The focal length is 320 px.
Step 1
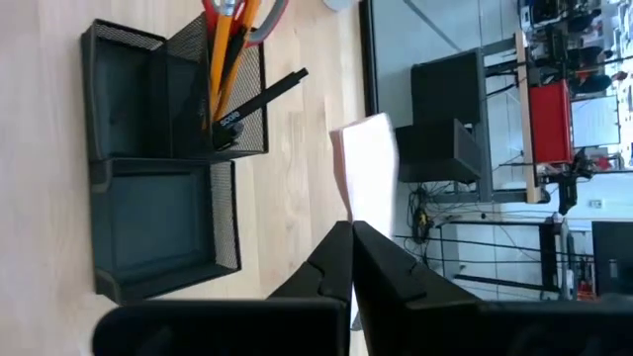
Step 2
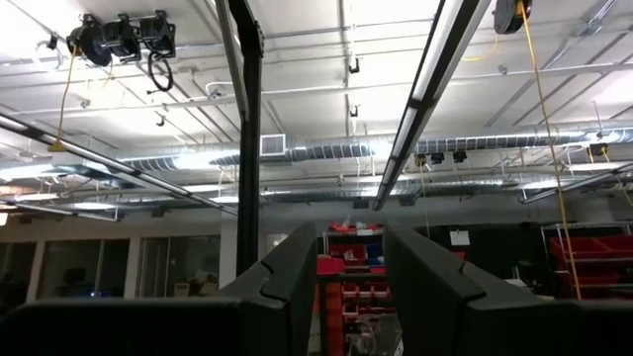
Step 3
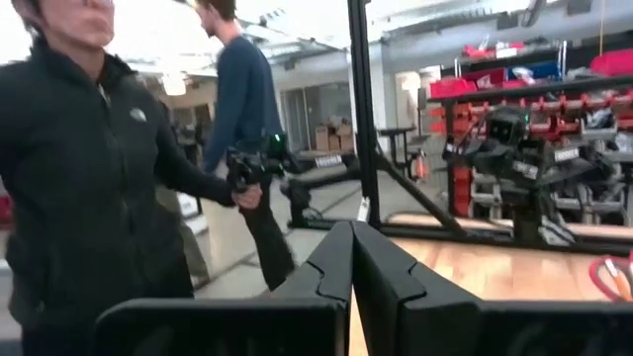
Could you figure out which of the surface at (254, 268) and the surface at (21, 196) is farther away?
surface at (254, 268)
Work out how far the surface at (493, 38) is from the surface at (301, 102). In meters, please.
3.15
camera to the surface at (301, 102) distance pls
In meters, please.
5.78
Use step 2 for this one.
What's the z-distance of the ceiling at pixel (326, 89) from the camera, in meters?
3.20
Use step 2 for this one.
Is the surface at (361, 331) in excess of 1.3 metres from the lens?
Yes.
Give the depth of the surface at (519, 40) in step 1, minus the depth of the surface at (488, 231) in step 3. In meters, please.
1.40
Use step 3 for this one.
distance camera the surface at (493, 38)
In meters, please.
4.51
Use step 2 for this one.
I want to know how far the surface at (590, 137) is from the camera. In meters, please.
3.72
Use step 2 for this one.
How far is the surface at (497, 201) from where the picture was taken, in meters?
5.13
